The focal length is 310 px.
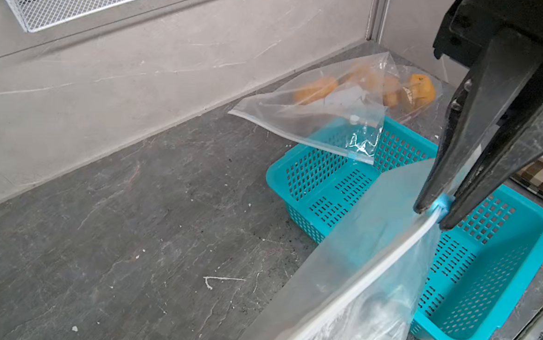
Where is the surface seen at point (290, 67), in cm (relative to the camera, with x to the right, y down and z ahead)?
(5.3, -26.5, 90.2)

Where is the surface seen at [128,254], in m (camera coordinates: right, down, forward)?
(-0.249, 0.138, 0.525)

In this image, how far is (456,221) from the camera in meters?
0.15

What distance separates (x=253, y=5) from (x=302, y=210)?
50.6cm

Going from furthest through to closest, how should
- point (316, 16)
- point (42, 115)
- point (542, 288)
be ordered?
1. point (316, 16)
2. point (42, 115)
3. point (542, 288)

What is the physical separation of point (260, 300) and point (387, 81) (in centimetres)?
48.9

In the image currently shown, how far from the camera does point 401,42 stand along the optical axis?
953 millimetres

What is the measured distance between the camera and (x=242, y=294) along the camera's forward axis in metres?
0.48

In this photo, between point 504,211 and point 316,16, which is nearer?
point 504,211

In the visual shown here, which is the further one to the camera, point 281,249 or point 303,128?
point 303,128

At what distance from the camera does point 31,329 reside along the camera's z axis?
447 mm

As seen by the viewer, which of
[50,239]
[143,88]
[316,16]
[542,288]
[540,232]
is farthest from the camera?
[316,16]

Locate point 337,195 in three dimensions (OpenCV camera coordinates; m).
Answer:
(0.126, 0.048, 0.596)

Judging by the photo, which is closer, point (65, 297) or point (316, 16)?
point (65, 297)

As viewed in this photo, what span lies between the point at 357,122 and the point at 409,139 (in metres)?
0.09

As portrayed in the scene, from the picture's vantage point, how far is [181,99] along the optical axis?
759 millimetres

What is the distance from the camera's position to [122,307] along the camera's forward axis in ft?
1.53

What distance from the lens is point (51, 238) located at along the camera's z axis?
1.808 ft

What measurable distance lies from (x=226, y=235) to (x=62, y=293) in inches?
10.92

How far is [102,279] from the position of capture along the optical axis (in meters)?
0.50

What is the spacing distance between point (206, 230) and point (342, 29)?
2.269ft

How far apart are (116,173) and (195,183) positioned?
0.17 m

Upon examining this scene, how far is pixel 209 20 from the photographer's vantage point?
0.70 m
